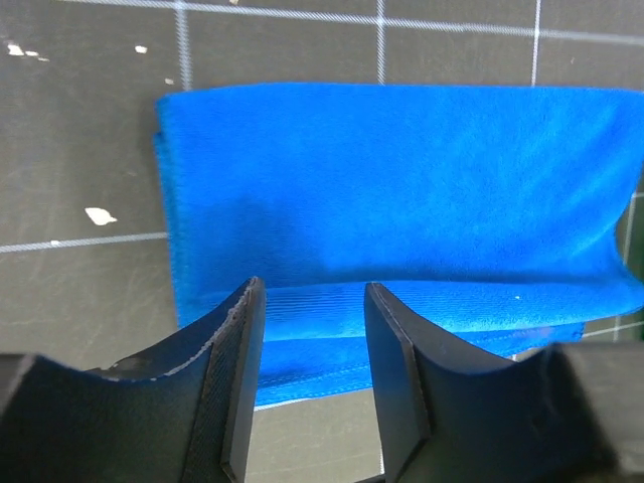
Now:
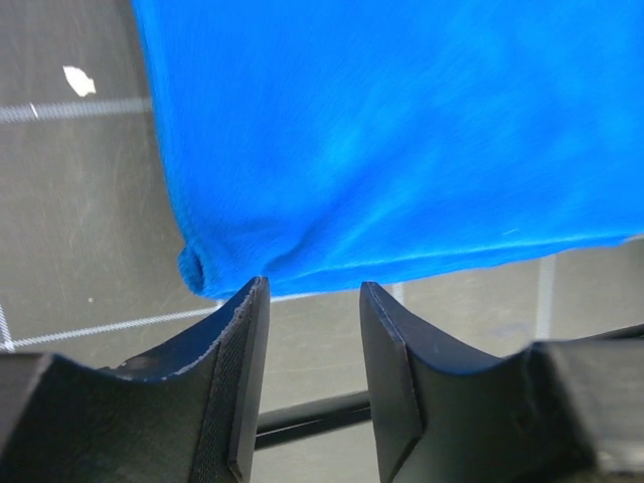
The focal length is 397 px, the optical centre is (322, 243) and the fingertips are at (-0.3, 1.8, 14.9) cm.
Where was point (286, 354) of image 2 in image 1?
[278, 455]
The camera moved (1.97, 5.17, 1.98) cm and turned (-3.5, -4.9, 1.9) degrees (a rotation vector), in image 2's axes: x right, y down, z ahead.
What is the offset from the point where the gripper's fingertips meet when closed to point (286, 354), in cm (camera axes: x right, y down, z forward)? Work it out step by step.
Match in image 1: (278, 455)
Lens distortion: small
With the camera's turn undone = (278, 455) rotated by (3.5, 4.9, -1.9) degrees = (319, 425)
Parallax in y = 425 - 354 = 71 px
Pixels from centre = 425 - 243 = 182 px
Depth = (focal length × move down - pixels from centre × move ahead) / parallax = (397 × 5.17 - 182 × 1.98) / 71 = (2052.49 - 360.36) / 71 = 1692.13 / 71 = 23.8 cm
Right of the camera = (x - centre x) × depth / focal length = (286 - 322) × 23.8 / 397 = -2.2 cm
Down from the camera = (y - centre y) × depth / focal length = (354 - 243) × 23.8 / 397 = 6.7 cm
Offset = (right, down, depth) - fingertips = (-2.2, 6.7, 23.8) - (-0.3, 1.8, 14.9) = (-1.9, 4.9, 8.9) cm
Between the fingers? no
